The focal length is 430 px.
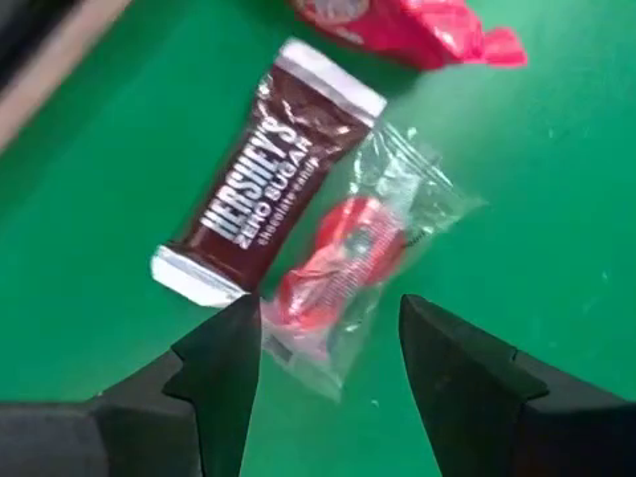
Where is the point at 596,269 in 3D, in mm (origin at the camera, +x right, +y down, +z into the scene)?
(91, 10, 144)

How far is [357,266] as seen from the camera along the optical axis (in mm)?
124

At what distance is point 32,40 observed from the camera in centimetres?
10.7

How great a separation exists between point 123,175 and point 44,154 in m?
0.021

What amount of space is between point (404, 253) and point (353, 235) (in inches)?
0.74

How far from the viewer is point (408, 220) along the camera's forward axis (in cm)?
12.9

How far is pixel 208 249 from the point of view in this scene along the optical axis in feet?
0.373

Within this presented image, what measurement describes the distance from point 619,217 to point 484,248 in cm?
4.7

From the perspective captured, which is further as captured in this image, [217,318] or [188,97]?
[188,97]

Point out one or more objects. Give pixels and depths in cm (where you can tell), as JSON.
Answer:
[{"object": "clear wrapper", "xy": [333, 259]}, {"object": "red-wrapped sweet", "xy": [402, 24], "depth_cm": 10.5}, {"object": "dark brown bar", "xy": [266, 186], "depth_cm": 11.4}]

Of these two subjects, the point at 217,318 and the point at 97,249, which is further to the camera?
the point at 97,249

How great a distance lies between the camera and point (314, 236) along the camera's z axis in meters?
0.126

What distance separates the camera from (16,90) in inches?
4.21

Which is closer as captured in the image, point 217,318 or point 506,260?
point 217,318

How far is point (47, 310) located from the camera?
0.382ft

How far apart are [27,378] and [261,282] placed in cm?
7.3

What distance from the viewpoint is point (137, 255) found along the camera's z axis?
119 mm

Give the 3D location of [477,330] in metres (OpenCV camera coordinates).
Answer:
(0.031, 0.018, 0.085)
